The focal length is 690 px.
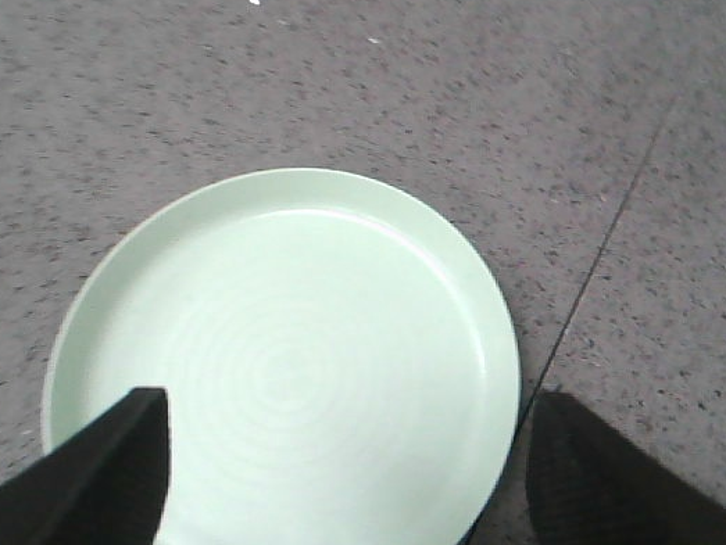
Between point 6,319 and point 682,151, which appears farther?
point 682,151

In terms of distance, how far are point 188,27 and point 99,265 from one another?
16.5 centimetres

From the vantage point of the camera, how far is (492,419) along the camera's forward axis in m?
0.276

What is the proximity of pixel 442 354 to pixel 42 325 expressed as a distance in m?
0.179

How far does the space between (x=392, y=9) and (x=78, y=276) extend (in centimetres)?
22.7

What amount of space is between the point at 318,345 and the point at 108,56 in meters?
0.210

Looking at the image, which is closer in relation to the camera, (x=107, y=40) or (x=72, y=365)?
(x=72, y=365)

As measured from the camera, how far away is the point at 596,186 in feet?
1.116

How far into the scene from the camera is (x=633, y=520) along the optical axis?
3.36 inches

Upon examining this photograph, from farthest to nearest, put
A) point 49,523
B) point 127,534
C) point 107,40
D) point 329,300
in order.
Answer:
1. point 107,40
2. point 329,300
3. point 127,534
4. point 49,523

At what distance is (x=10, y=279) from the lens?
0.319 metres

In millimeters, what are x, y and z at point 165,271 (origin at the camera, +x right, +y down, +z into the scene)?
(-89, -1, 310)

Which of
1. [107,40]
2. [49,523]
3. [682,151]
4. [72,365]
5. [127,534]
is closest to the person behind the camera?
[49,523]

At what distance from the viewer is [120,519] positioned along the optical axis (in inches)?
3.78

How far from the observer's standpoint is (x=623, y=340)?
30.4 centimetres

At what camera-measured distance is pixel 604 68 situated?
0.374 m

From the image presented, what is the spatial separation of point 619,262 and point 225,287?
18.2cm

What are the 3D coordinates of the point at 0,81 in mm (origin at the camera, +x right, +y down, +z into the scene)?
(-197, -104, 373)

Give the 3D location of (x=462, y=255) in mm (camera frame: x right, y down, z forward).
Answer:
(44, -7, 304)

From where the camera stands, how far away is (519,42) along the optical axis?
0.383 metres

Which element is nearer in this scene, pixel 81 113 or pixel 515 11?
pixel 81 113

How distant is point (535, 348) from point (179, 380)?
155 mm

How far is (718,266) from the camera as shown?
32.0cm
